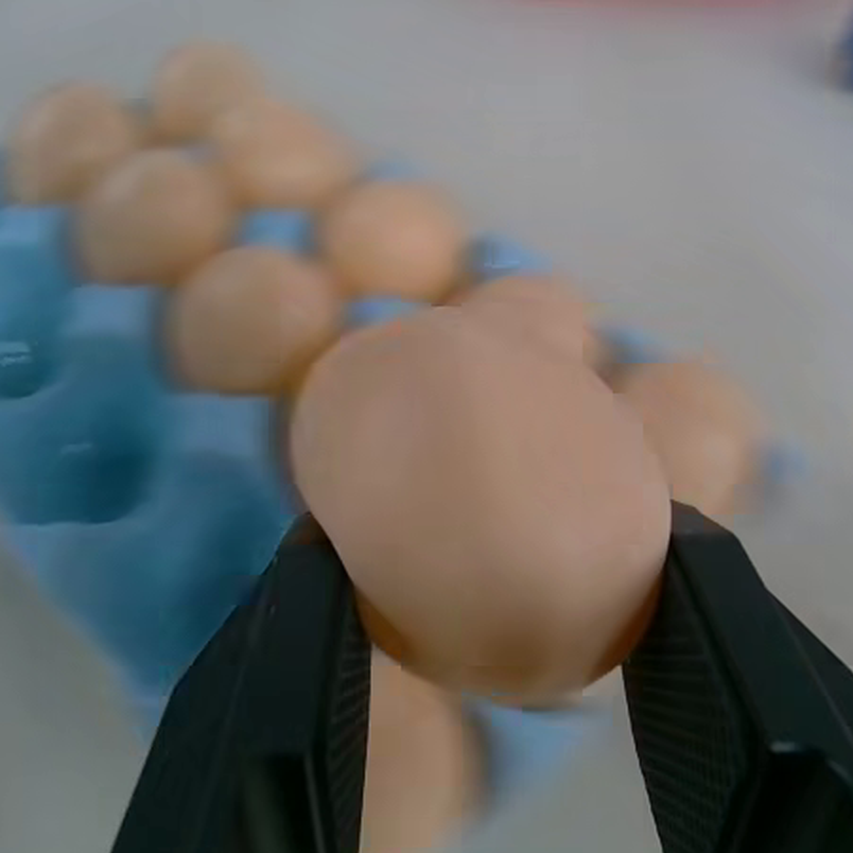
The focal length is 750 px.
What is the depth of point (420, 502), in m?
0.069
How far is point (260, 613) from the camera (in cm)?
6.7
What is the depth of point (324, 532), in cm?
7.6
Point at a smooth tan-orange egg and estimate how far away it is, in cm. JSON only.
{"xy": [371, 227], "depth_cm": 17.7}
